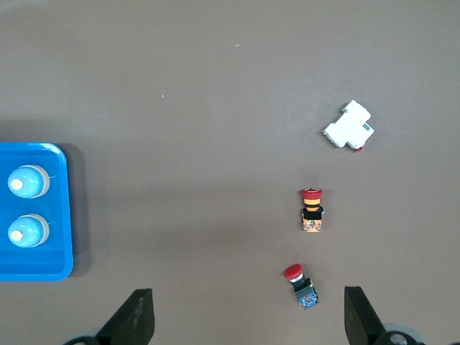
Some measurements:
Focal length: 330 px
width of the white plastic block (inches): 3.1
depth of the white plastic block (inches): 22.6
